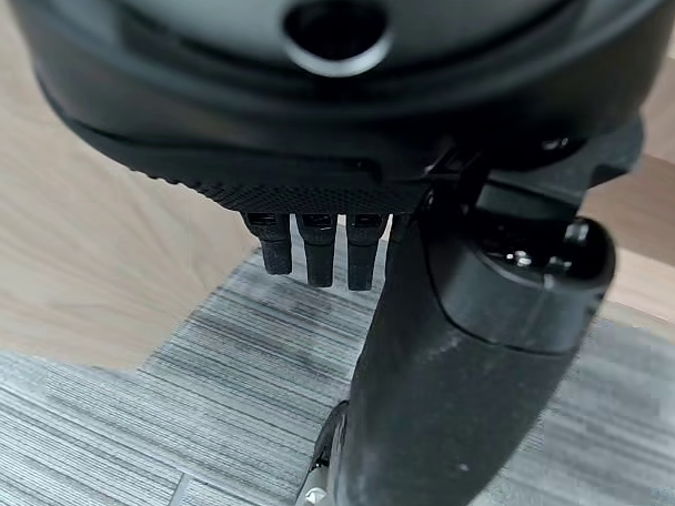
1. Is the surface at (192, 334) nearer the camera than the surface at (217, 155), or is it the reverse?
the surface at (217, 155)
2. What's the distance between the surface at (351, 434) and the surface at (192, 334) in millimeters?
578mm
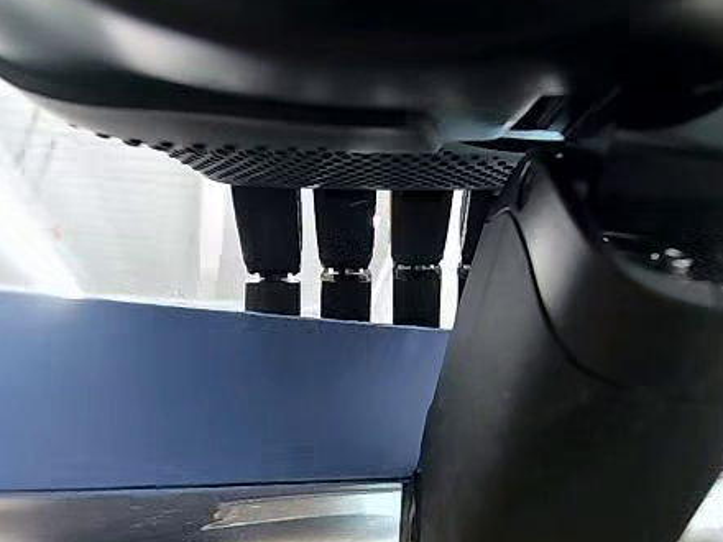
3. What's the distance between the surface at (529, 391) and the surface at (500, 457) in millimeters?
12mm
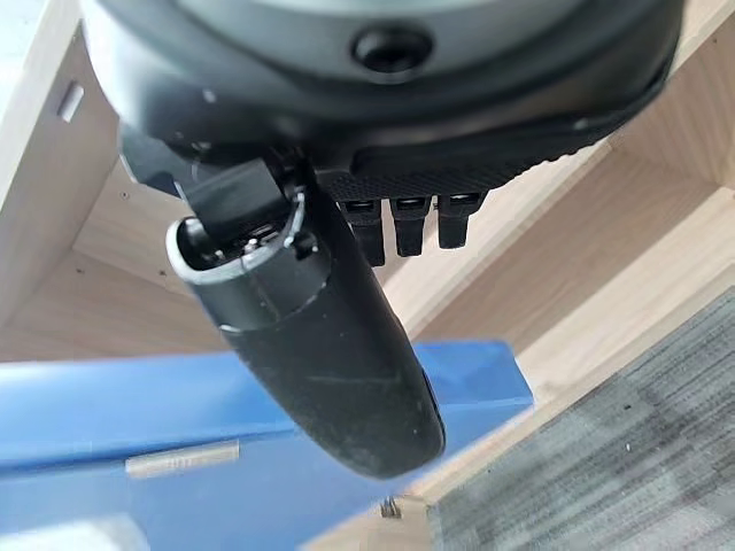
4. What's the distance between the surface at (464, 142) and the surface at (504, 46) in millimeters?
14mm
